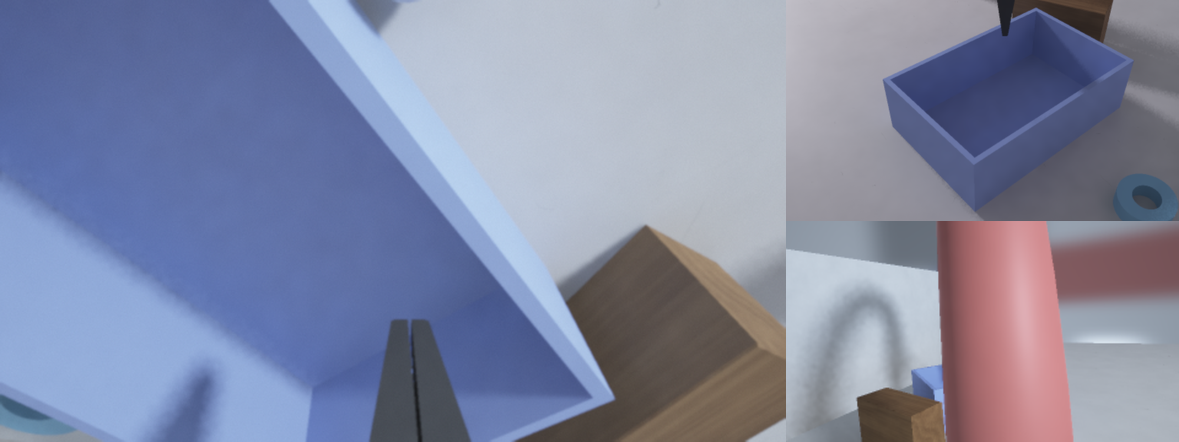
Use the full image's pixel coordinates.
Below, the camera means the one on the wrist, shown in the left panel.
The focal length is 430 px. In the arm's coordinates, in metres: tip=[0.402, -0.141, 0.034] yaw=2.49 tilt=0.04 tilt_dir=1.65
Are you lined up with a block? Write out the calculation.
Block: at (675, 350)
Going straight down, the gripper lands at: (395, 184)
Offset right in the picture ≈ 0.120 m
Offset up in the picture ≈ -0.049 m
Picture right, in the arm's axes = (cos(yaw), sin(yaw)) = (cos(2.49), sin(2.49)) = (-0.795, 0.606)
Picture up, in the arm's axes = (-sin(yaw), cos(yaw)) = (-0.606, -0.795)
Move = offset right × picture right + offset up × picture up = 0.120 × (-0.795, 0.606) + (-0.049) × (-0.606, -0.795) = (-0.066, 0.112) m
Target = tip + move = (0.402, -0.141) + (-0.066, 0.112) = (0.336, -0.029) m
Distance to move = √((-0.066)² + 0.112²) = 0.130 m
Lined up (within 0.02 m)? 0.130 ≥ 0.02, so no
